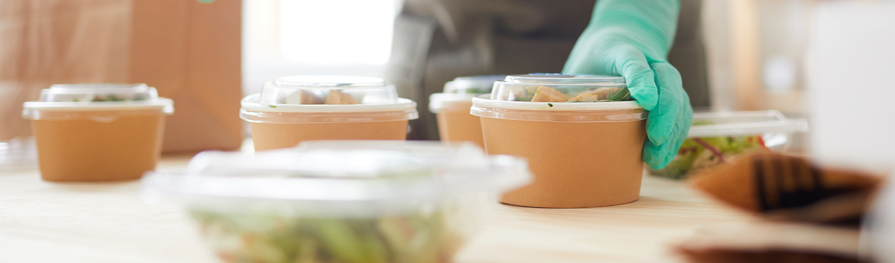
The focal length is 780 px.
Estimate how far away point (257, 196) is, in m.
0.366
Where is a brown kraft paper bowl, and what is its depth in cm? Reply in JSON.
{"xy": [570, 153], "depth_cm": 60.4}
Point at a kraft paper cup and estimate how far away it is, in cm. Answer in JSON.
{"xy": [326, 110], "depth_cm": 66.3}
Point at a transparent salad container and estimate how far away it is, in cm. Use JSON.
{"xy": [729, 139], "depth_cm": 78.1}
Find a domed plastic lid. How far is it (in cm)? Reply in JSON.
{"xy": [341, 175], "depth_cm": 39.3}
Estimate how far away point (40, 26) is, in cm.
103.5
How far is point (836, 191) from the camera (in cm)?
40.6
